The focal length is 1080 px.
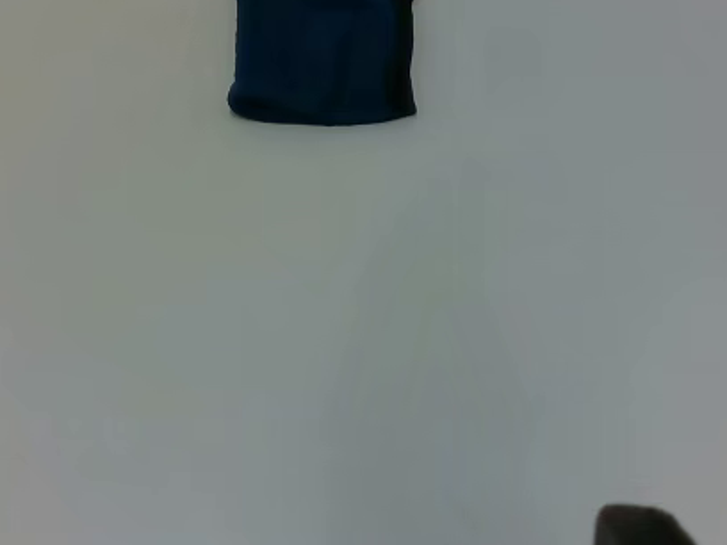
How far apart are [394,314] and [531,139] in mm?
139

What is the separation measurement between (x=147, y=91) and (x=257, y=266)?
0.451 feet

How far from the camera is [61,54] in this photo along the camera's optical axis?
2.077 ft

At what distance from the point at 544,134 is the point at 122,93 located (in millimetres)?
240

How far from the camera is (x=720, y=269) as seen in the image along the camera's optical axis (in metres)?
0.56

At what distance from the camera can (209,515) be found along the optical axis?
48.3 centimetres

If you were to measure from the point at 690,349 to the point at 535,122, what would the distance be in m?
0.16

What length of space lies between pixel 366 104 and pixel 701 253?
0.647 feet

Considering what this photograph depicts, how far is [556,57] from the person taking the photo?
25.31 inches

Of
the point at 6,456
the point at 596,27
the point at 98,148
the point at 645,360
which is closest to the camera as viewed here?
the point at 6,456

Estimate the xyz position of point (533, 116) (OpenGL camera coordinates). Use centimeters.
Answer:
(9.6, 8.8, -61.8)

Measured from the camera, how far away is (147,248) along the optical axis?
0.56m

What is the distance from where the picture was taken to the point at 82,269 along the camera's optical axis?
0.55 metres

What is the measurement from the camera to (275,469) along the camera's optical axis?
1.626ft

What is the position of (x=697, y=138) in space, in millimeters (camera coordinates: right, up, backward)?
(184, 74, -613)

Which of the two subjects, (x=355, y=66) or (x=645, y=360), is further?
(x=355, y=66)

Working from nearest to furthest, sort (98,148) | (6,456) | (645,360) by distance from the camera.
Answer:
(6,456), (645,360), (98,148)

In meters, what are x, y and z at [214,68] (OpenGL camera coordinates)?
(-0.087, 0.119, -0.631)

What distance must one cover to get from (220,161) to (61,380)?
15.2cm

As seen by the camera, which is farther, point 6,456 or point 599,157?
point 599,157

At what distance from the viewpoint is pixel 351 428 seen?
1.668ft

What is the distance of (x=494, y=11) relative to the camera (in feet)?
2.17

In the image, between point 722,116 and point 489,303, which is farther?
point 722,116
